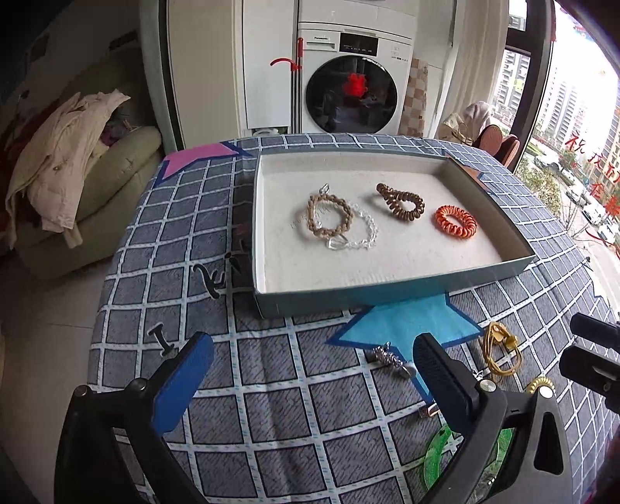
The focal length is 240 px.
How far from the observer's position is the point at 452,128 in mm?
825

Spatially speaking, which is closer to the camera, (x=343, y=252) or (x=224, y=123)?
(x=343, y=252)

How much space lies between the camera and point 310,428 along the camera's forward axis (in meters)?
0.123

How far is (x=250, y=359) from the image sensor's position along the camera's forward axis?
150mm

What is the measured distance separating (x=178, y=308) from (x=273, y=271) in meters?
0.087

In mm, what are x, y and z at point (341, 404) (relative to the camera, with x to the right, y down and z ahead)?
(19, 88, 134)

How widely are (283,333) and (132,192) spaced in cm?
82.8

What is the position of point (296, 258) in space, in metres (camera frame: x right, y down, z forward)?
(-0.014, -0.006, 0.205)

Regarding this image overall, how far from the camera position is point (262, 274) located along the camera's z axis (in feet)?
0.609

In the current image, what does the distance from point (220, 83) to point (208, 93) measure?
2.42 inches

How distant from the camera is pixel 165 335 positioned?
0.158 meters

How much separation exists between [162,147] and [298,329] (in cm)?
114.9

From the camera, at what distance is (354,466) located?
0.106 meters

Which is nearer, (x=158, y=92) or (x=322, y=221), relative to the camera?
(x=322, y=221)

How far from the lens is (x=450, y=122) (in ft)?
2.700

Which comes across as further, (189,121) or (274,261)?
(189,121)

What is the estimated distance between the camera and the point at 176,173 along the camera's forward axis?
31.2 cm

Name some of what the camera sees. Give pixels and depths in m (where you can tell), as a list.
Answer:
- washing machine (353, 78): 0.922 m
- shallow teal tray (391, 289): 0.160 m
- tan beaded bracelet (329, 217)
- clear crystal bracelet (362, 233)
- silver charm (390, 359): 0.150 m
- orange coil hair tie (455, 220)
